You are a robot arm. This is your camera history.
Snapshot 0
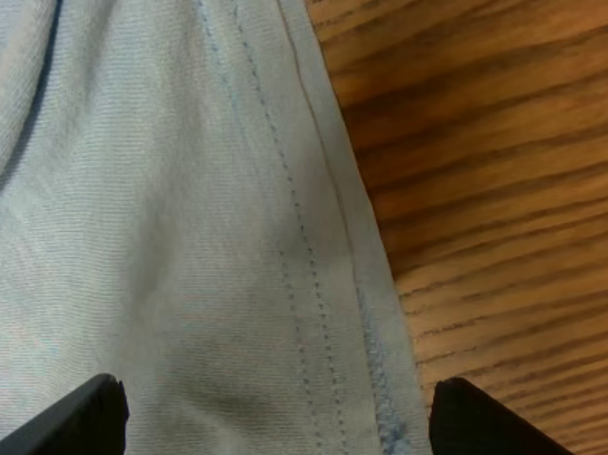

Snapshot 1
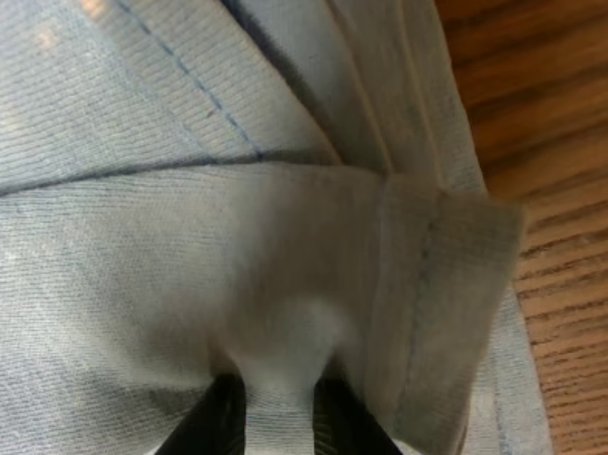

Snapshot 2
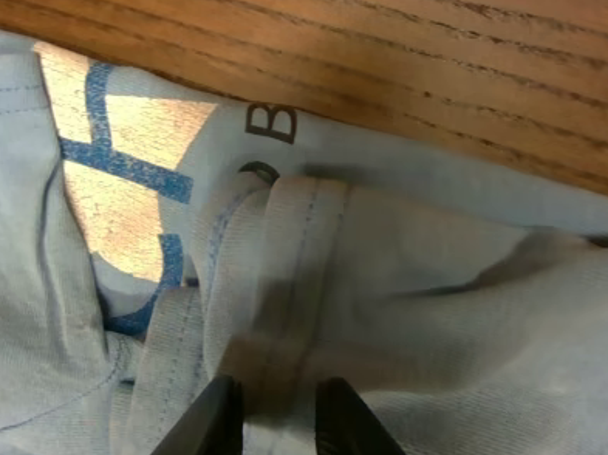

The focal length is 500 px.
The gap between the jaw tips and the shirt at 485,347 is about 53 millimetres.
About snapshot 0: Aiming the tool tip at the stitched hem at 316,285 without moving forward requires 9 millimetres right and 6 millimetres up.
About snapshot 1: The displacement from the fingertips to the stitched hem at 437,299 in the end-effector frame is 26 millimetres right, 25 millimetres up and 2 millimetres back.
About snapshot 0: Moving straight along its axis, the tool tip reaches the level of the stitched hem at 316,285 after 32 millimetres.
